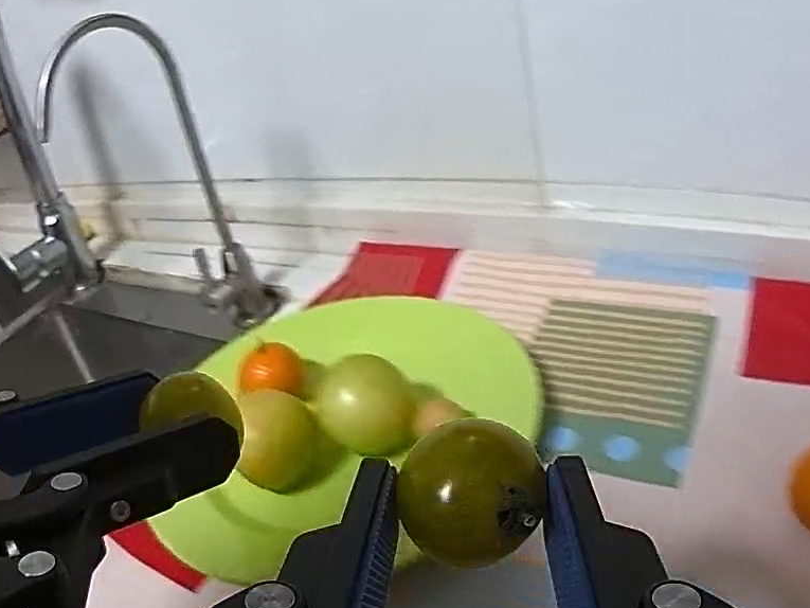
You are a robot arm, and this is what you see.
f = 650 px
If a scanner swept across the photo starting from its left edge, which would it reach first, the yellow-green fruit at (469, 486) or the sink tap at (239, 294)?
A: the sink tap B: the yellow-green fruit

A

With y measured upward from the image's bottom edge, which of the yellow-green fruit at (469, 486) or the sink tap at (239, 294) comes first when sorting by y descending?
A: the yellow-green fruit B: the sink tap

B

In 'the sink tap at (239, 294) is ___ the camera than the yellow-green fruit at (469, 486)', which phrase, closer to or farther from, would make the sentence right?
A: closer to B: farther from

B

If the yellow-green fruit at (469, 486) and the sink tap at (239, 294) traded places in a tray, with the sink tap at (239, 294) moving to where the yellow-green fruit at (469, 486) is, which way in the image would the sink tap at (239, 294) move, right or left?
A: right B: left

A

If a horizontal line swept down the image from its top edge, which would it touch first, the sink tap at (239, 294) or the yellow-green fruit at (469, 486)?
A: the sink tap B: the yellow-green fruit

A

